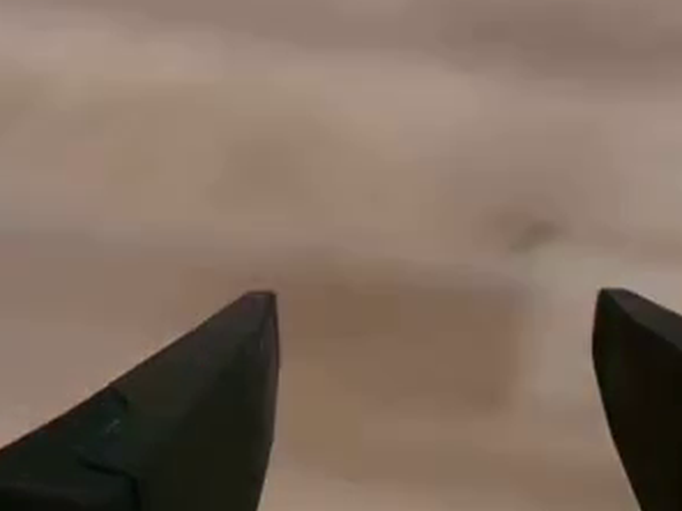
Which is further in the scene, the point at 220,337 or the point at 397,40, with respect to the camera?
the point at 397,40

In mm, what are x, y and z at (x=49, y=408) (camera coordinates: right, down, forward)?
(-83, 43, 222)

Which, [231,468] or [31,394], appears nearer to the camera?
[231,468]

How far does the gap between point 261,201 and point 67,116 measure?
6.2cm

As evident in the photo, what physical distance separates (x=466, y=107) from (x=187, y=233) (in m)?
0.09

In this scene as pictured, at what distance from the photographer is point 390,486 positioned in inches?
8.60

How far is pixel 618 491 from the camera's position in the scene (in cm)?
21.6

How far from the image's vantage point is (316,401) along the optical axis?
8.62 inches

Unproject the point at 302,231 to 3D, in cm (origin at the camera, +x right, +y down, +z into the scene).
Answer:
(-1.1, -0.7, 21.8)

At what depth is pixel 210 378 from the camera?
0.253ft

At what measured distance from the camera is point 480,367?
0.22 meters

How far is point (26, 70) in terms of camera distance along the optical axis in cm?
22.0

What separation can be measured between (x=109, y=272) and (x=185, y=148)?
0.138 ft

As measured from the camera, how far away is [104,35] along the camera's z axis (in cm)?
21.9

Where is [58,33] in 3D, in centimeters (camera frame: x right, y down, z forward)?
(-8.3, -6.6, 22.0)

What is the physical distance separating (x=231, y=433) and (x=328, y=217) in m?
0.14

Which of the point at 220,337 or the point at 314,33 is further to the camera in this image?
the point at 314,33

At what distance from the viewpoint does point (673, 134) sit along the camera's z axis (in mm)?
213

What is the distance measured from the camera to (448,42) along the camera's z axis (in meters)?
0.21

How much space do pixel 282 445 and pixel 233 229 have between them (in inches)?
2.50
